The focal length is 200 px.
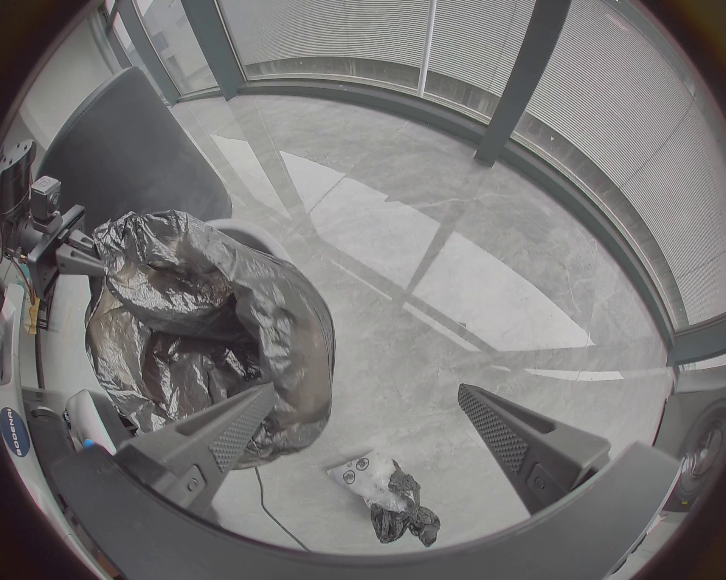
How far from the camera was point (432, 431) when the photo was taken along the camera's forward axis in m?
0.31

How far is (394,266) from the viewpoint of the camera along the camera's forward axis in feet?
1.33

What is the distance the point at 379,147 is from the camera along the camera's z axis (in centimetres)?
51.8

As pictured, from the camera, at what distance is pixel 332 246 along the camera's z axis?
425 millimetres

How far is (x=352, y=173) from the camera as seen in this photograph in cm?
48.7

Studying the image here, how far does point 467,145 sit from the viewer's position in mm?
520

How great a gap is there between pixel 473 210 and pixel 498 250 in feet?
0.40

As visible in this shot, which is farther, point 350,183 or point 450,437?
point 350,183

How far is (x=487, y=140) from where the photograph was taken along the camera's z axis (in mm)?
429

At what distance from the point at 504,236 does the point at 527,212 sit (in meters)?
0.15

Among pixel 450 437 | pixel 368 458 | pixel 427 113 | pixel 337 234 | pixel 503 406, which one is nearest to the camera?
pixel 503 406

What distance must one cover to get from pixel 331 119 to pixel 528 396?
3.347 feet

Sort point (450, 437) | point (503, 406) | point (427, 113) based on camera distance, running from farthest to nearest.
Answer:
point (427, 113) → point (450, 437) → point (503, 406)

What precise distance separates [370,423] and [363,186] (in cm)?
53.6

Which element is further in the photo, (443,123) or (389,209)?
(443,123)

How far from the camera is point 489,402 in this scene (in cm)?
6.7

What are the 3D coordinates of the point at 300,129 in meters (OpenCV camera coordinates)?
(-0.228, -0.584, 0.571)

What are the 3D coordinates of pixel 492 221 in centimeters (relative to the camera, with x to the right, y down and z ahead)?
(33.0, -17.7, 43.0)

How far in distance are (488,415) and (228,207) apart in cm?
62.6

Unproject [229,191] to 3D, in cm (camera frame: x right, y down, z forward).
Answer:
(-41.8, -30.8, 49.9)

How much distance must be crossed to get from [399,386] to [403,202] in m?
0.41

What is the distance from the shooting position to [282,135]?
567mm

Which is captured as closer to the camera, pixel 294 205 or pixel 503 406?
pixel 503 406
